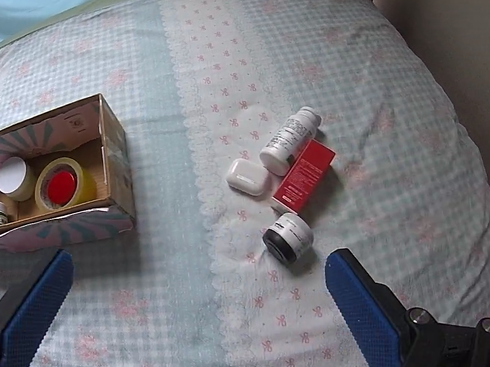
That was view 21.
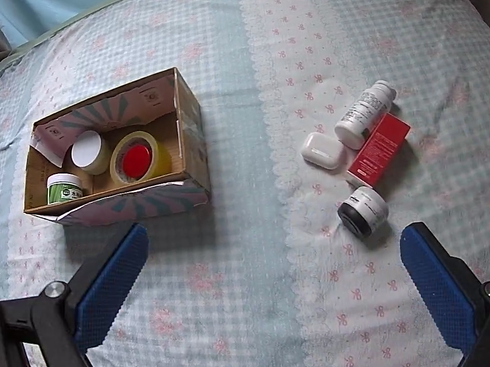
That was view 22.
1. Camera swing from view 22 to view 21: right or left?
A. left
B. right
B
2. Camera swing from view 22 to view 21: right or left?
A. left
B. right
B
